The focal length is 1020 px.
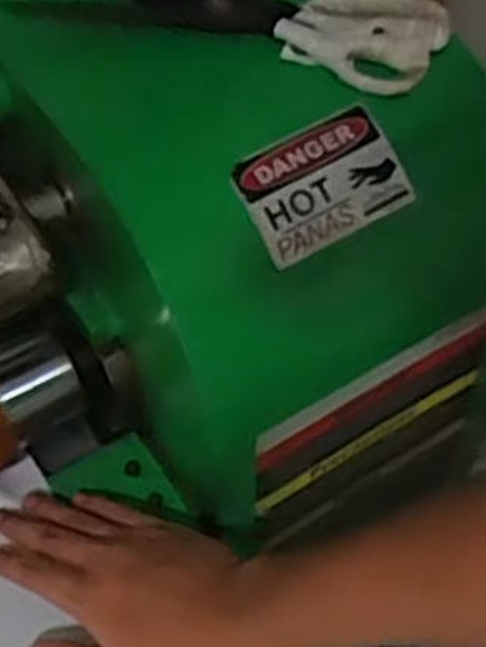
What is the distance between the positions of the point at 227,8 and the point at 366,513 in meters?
0.403

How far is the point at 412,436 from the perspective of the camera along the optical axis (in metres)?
0.802

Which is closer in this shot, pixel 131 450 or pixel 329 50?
pixel 329 50

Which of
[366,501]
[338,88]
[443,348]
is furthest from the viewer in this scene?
[366,501]

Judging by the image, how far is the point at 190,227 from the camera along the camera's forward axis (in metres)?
0.757

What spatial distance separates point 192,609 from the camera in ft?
1.906

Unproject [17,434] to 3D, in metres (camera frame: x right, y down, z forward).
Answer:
(-0.157, 0.077, 0.714)

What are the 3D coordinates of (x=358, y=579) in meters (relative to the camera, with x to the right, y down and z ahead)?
(0.057, 0.127, 0.533)

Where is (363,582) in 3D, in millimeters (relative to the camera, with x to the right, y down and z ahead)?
(59, 129, 532)

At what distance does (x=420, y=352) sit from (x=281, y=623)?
0.770 ft

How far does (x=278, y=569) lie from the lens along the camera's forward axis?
56.9 cm

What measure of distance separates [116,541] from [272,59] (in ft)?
1.066

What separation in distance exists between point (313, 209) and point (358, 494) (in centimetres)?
28.1

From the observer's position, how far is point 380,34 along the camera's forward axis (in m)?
0.658

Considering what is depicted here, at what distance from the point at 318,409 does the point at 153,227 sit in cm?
18.7

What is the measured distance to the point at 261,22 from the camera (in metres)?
0.668

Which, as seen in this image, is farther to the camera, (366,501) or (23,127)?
(366,501)

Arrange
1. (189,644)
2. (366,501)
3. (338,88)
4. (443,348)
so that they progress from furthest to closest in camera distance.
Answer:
(366,501) > (443,348) > (338,88) > (189,644)

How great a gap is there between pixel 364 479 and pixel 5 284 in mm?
339

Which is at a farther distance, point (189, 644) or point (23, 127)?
point (23, 127)

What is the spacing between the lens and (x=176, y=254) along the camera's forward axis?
0.778m

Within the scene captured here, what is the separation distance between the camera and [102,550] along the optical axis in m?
0.642

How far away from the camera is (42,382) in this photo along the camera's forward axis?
0.713m
